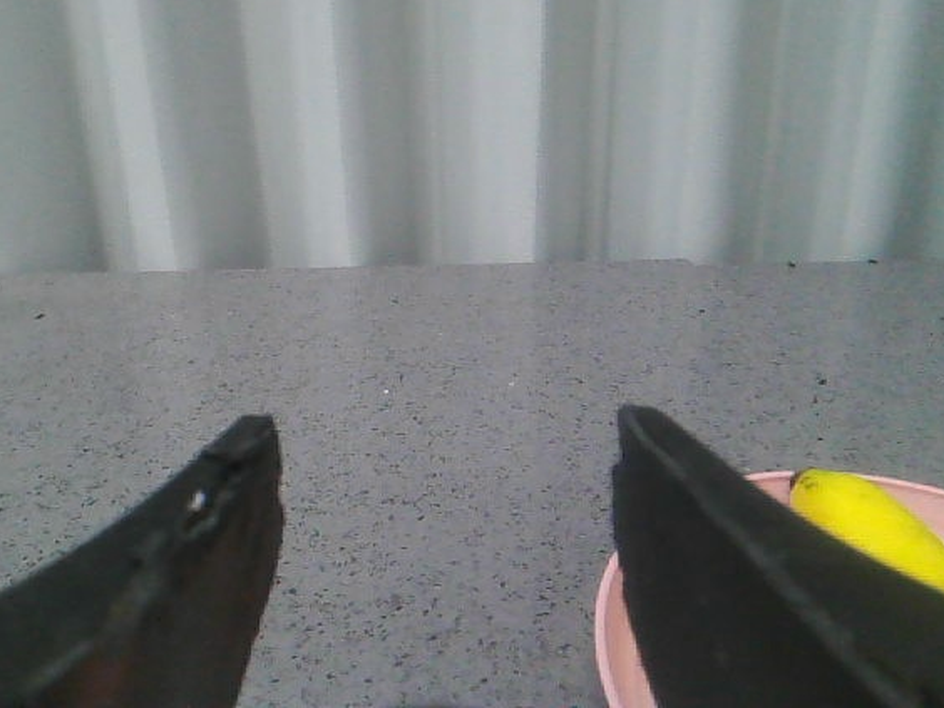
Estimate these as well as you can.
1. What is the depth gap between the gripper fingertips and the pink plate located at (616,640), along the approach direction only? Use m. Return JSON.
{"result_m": 0.122}
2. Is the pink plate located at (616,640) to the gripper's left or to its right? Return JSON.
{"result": "right"}
